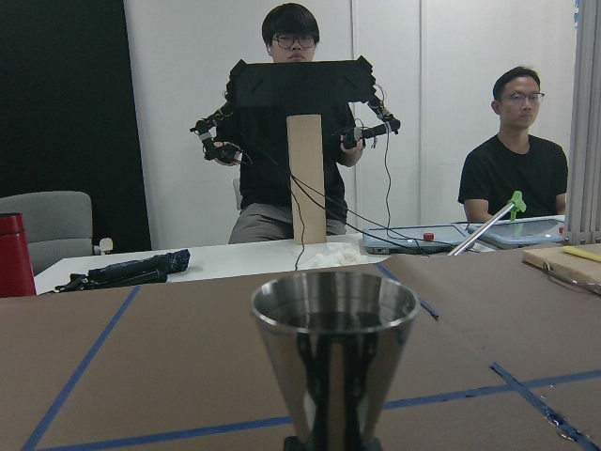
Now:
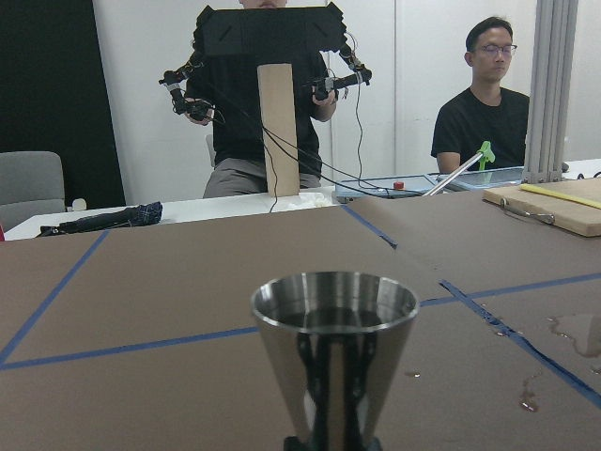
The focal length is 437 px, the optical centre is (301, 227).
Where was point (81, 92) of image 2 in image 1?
[113, 135]
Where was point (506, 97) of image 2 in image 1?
[534, 144]
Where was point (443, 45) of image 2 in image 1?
[468, 91]
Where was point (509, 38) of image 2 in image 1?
[536, 86]
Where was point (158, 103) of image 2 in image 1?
[187, 147]
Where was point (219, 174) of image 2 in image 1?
[245, 219]
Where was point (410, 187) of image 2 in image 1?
[441, 238]
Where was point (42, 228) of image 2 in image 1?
[72, 276]
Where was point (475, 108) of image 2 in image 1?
[503, 155]
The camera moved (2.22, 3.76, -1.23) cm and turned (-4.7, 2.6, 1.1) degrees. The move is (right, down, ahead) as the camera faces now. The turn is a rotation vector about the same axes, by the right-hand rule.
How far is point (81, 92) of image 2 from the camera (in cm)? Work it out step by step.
Match in image 1: (113, 135)
Lens distortion: small
Without the rotation = (113, 135) rotated by (4.7, -2.6, -1.1) degrees = (83, 98)
Shift in y = 98 − 92 = 6 px, too small to triangulate
Depth ≈ 220.1 cm
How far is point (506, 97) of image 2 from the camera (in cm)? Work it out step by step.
Match in image 1: (534, 144)
Lens distortion: small
Without the rotation = (534, 144) rotated by (4.7, -2.6, -1.1) degrees = (511, 104)
Shift in y = 104 − 97 = 7 px, too small to triangulate
Depth ≈ 192.9 cm
